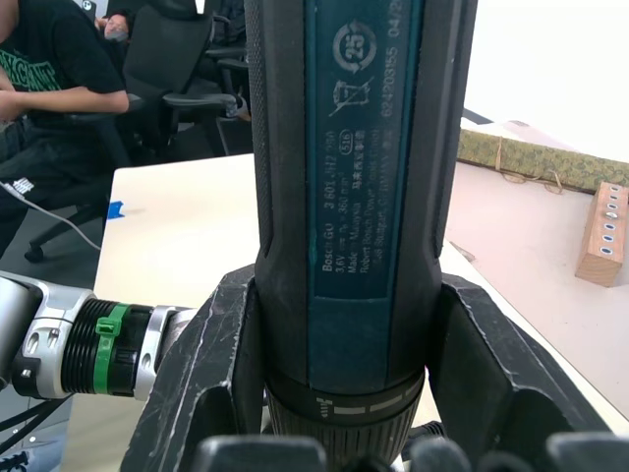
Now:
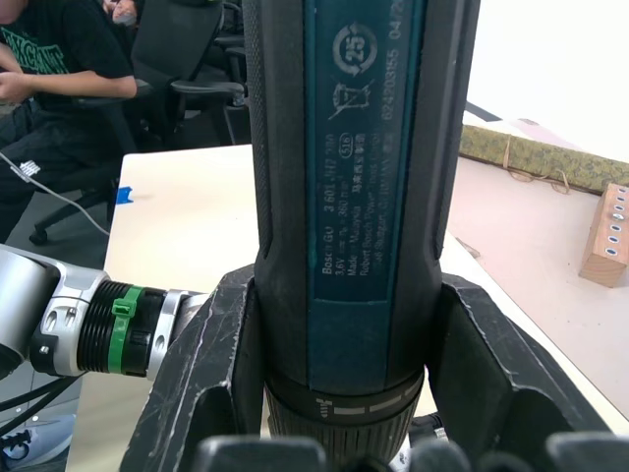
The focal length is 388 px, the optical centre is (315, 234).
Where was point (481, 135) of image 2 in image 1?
[472, 138]
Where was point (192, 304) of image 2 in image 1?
[179, 320]
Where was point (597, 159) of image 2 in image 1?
[588, 159]
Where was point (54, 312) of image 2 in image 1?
[36, 333]
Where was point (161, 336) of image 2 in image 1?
[147, 354]
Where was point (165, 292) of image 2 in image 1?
[152, 308]
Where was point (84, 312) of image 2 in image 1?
[67, 332]
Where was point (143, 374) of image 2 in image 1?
[131, 393]
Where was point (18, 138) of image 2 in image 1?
[10, 155]
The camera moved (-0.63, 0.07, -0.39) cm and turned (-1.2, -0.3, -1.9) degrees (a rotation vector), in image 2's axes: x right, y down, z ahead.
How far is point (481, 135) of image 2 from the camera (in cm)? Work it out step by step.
In image 1: (472, 138)
Lens distortion: small
With the camera's turn undone = (472, 138) rotated by (1.2, 0.3, 1.9) degrees = (478, 134)
Parallax in x = 478 − 481 = -3 px, too small to triangulate
Depth ≈ 63.6 cm
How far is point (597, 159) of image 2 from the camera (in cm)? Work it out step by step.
In image 1: (588, 159)
Lens distortion: small
With the camera's turn undone = (588, 159) rotated by (1.2, 0.3, 1.9) degrees = (595, 159)
Parallax in x = 595 − 597 = -2 px, too small to triangulate
Depth ≈ 56.7 cm
